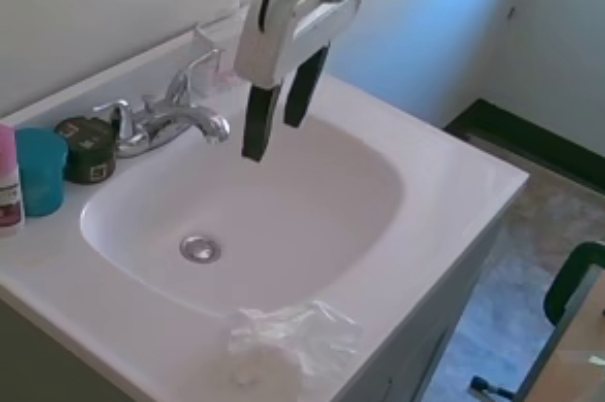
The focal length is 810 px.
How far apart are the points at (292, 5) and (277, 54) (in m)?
0.04
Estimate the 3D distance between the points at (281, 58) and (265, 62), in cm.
1.7
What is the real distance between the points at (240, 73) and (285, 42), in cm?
4.4
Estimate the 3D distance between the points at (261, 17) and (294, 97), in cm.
19.0
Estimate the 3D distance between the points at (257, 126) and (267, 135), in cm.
1.2
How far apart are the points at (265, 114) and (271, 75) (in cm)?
7.1
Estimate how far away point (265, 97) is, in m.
0.70
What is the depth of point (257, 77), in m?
0.65
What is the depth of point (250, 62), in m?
0.64
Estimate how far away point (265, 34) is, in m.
0.63
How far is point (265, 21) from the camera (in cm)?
61.8
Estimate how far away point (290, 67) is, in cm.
67.4
